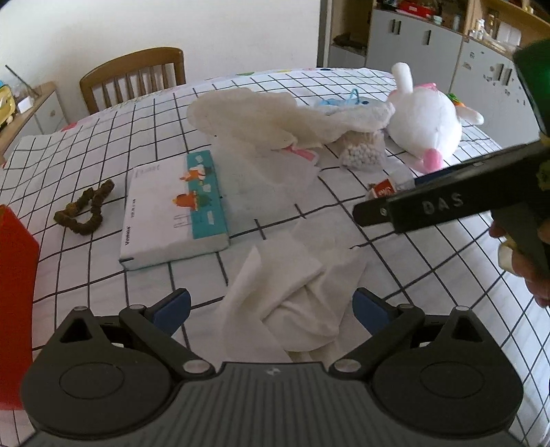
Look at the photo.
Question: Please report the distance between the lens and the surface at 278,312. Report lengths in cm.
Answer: Around 15.2 centimetres.

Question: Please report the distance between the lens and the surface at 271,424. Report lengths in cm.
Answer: Around 4.1 centimetres.

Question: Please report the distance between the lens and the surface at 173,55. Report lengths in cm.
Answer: Around 74.8 centimetres.

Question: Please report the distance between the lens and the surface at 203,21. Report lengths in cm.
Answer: Around 81.4 centimetres.

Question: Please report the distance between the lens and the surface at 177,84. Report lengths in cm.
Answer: Around 85.2 centimetres.

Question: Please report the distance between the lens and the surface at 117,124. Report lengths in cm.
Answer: Around 34.8 centimetres.

